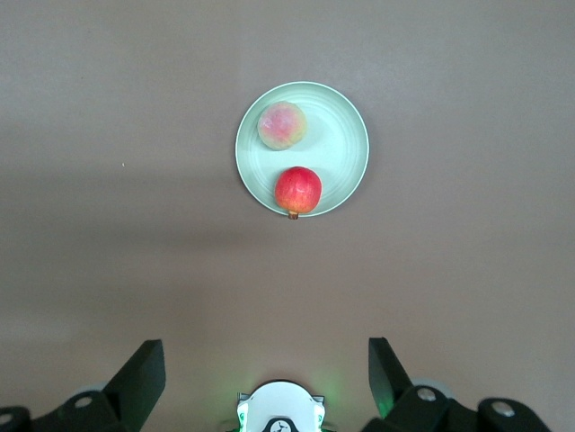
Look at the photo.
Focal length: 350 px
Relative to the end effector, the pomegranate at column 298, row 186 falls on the right.
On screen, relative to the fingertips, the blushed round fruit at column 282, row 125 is higher.
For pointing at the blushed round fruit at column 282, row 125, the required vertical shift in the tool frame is up.
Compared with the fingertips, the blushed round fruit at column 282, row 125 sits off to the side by 0.003 m to the right.
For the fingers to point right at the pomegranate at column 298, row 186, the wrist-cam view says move up.
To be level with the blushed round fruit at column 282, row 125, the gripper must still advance 0.388 m.
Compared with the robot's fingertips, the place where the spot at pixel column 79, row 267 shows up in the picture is higher.
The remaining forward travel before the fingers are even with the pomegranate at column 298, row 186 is 0.397 m.
